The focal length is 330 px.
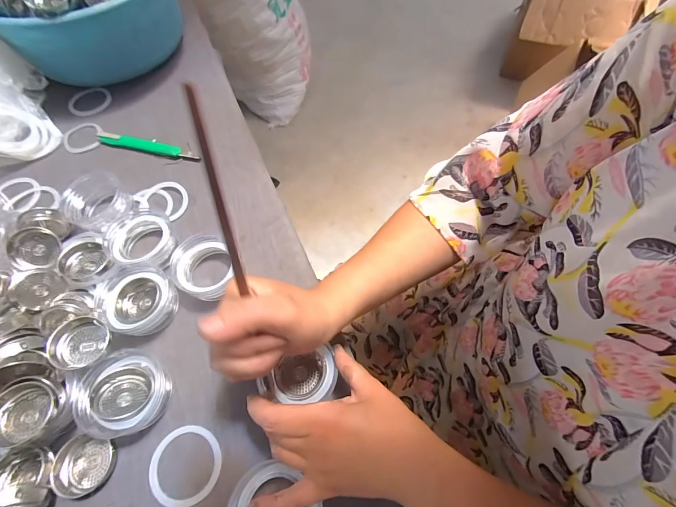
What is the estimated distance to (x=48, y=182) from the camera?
1.390 ft

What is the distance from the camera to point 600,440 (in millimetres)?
213

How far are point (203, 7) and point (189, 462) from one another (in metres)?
1.222

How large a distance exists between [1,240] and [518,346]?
501 mm

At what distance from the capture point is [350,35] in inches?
71.15

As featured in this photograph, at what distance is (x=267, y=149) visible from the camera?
1.388 meters

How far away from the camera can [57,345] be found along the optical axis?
0.913 feet

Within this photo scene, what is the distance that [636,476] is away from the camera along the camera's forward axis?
18.6 cm

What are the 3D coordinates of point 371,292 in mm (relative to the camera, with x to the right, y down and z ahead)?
(26, 30, 258)

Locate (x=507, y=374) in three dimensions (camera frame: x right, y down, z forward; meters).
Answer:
(0.146, 0.103, 0.284)

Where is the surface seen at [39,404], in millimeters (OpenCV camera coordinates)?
(-242, 123, 270)

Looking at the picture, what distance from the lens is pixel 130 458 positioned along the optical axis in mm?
285

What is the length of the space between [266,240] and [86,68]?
14.56 inches

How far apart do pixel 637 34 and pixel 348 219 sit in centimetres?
105.9

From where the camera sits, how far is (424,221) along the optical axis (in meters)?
0.281

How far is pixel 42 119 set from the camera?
0.454m

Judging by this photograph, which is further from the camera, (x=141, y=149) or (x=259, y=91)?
(x=259, y=91)

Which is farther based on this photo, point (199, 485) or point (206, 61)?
point (206, 61)

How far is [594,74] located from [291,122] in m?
1.357

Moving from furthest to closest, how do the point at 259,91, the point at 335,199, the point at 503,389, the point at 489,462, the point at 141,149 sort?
the point at 259,91 > the point at 335,199 > the point at 141,149 > the point at 489,462 > the point at 503,389

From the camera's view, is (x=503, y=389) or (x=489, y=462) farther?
(x=489, y=462)

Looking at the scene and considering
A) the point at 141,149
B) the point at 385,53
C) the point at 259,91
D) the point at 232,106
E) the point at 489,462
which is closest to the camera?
the point at 489,462

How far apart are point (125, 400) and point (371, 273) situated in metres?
0.242
